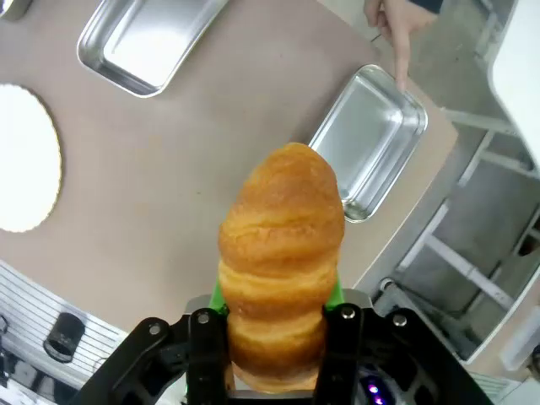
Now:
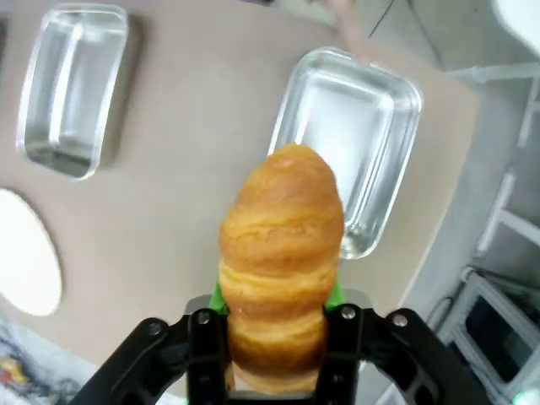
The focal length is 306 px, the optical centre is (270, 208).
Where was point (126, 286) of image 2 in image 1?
[132, 215]
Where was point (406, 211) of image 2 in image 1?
[387, 200]
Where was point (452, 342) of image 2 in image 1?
hidden
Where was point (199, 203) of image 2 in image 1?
[233, 152]
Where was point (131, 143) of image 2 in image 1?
[188, 82]
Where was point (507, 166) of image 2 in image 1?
[445, 198]
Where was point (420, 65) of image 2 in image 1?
[426, 98]
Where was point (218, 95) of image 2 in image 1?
[280, 69]
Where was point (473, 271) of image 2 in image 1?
[392, 283]
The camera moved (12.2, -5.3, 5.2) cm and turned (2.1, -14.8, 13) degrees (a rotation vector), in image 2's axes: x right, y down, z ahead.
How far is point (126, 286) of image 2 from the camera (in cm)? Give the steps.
In image 1: (132, 215)
Lens distortion: too large to triangulate
Depth by eye ≈ 38.5 cm
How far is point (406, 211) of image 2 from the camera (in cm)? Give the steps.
In image 1: (387, 200)
Lens distortion: too large to triangulate
Depth by eye ≈ 34.0 cm
